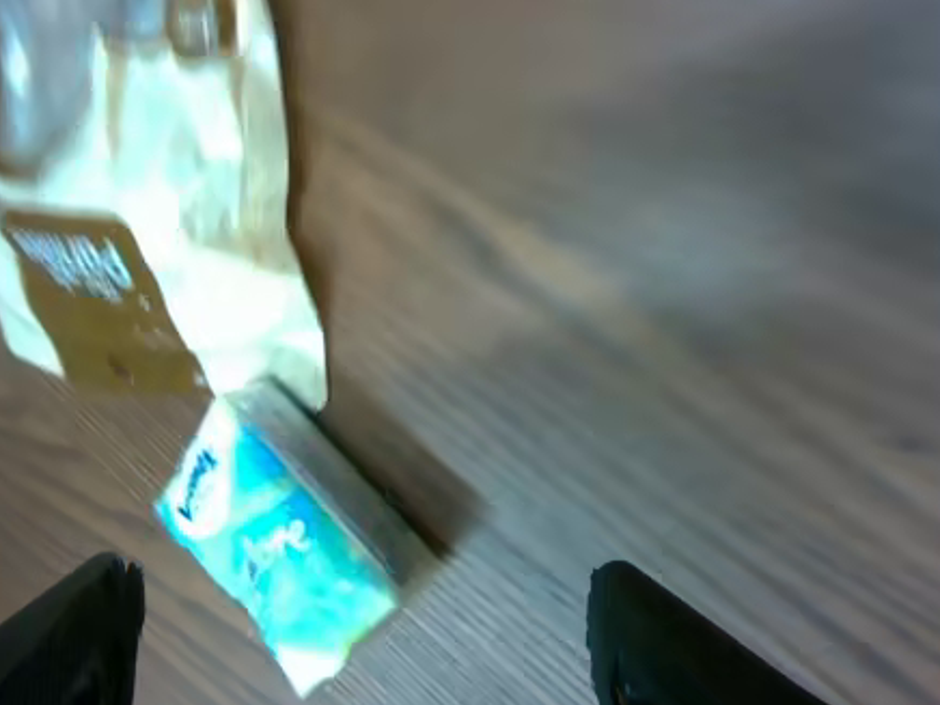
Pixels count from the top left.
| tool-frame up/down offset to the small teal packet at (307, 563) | 5 cm down |
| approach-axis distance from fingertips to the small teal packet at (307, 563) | 7 cm |
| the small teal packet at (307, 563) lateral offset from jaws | 2 cm to the left |
